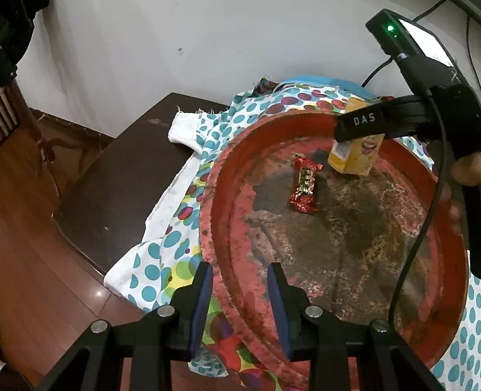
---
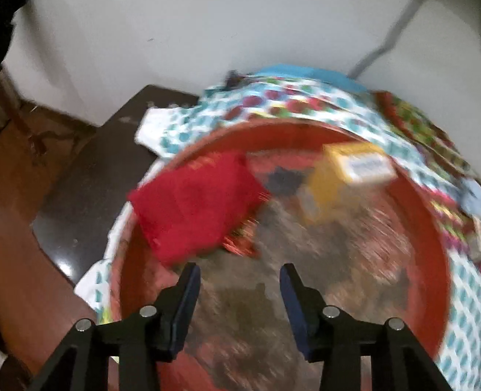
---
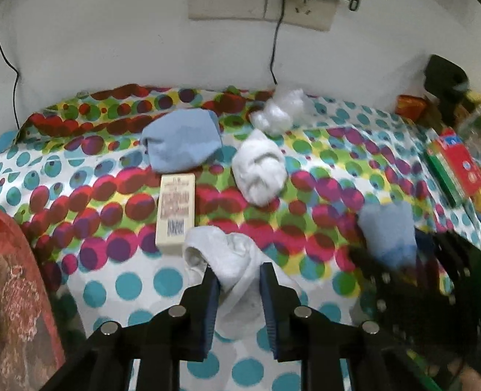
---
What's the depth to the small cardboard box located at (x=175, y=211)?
Around 162 millimeters.
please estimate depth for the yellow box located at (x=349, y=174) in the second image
Around 133 millimeters.
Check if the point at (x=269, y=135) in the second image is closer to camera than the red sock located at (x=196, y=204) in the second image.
No.
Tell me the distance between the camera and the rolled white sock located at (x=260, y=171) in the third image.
Around 184 millimeters.
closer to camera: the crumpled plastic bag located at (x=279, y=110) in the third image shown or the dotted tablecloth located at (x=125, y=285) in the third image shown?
The dotted tablecloth.
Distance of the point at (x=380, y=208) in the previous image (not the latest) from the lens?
Around 221 millimeters.
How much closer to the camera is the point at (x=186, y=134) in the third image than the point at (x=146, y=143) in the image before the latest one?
212 millimeters.
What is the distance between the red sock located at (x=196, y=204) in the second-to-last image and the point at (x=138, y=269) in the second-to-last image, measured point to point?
Around 73 millimeters.
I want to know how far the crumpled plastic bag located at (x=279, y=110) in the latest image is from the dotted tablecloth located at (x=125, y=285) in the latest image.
Around 221 millimeters.
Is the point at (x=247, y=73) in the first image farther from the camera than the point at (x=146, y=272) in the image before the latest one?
Yes.
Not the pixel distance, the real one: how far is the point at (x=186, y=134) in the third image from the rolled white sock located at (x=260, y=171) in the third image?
Around 76 millimeters.
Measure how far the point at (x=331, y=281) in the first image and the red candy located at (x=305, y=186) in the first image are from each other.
Around 96 millimeters.
